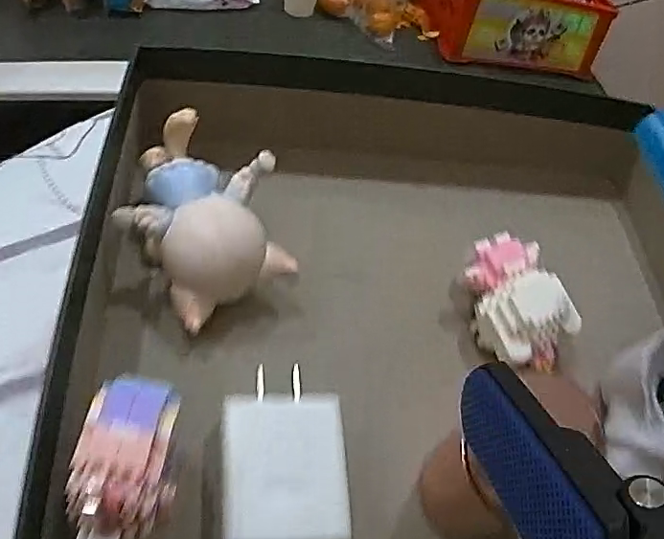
Q1. Out of the surface at (58, 163) and the surface at (63, 48), which is closer in? Answer in a sentence.
A1. Pretty sure it's the surface at (58, 163).

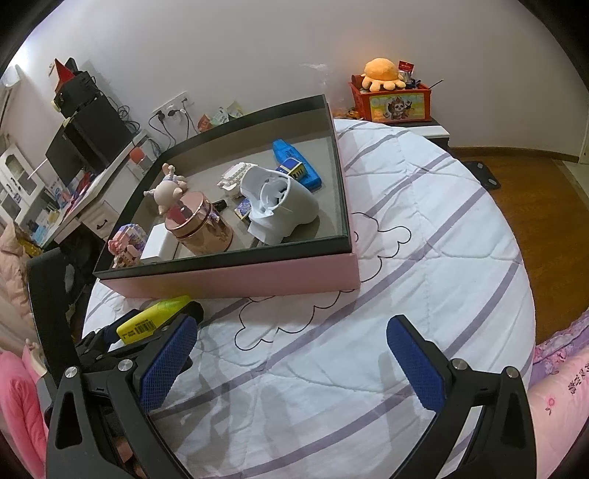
Q2. Out of the surface at (140, 235) and the surface at (410, 87), which is closer in? Answer in a sentence.
A2. Pretty sure it's the surface at (140, 235).

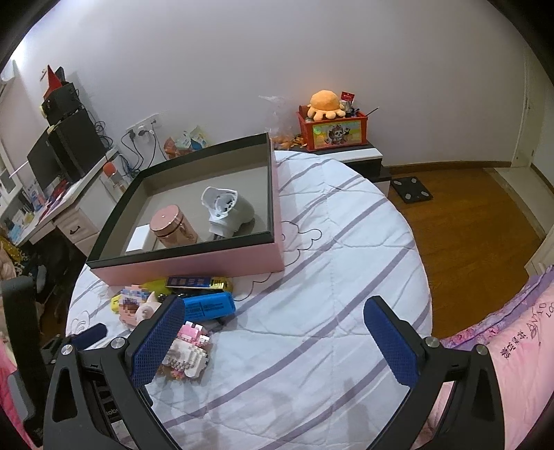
Q3. Out of the surface at (368, 313) and the surface at (364, 345), which is closer in? Answer in a sentence.
A3. Pretty sure it's the surface at (368, 313).

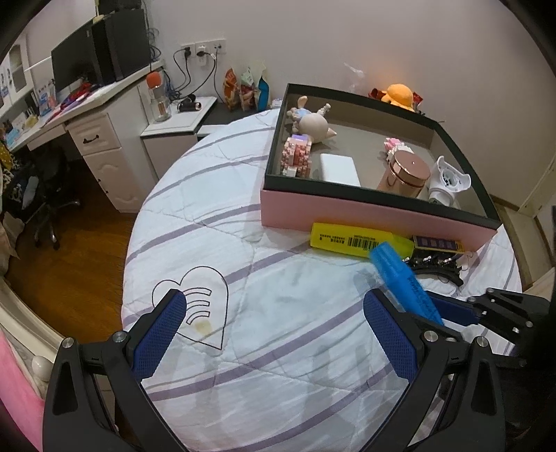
Q4. Out of the surface at (185, 400) and the surface at (351, 233), which is closer in? Answer in a sentence.
A4. Pretty sure it's the surface at (185, 400).

